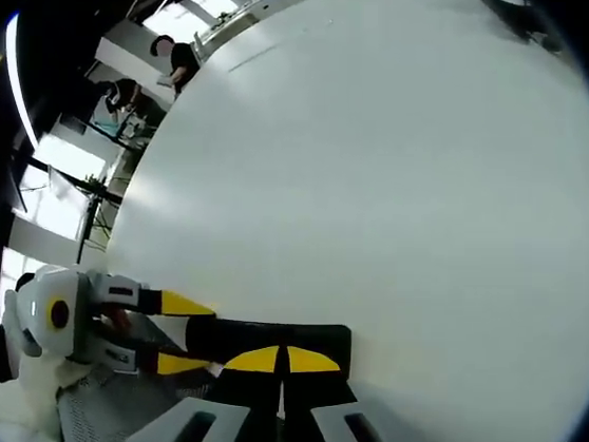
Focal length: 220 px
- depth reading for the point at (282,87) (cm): 27.4
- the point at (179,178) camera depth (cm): 34.4
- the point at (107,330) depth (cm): 12.4
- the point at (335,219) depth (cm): 15.3
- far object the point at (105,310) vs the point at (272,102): point at (272,102)
